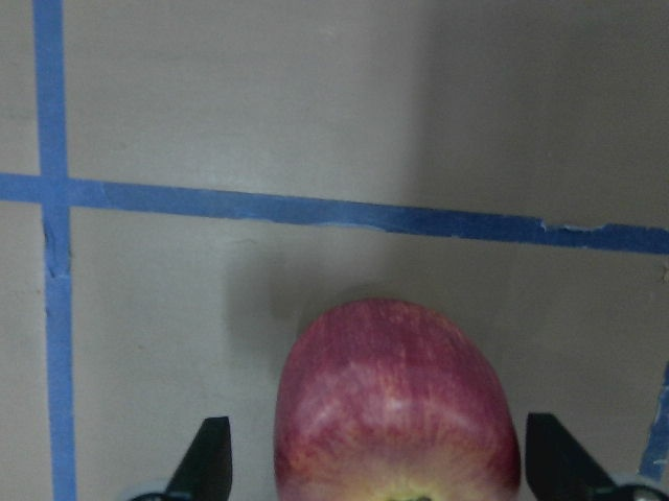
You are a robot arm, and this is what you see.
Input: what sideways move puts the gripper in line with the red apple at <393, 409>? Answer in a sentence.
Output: Seen from the wrist camera, the red apple at <393, 409> is offset from the fingertips by 0.2 cm to the right.
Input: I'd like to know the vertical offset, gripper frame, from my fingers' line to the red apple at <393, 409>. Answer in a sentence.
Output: The gripper's vertical error to the red apple at <393, 409>, expressed in its own frame, is 2.1 cm up.
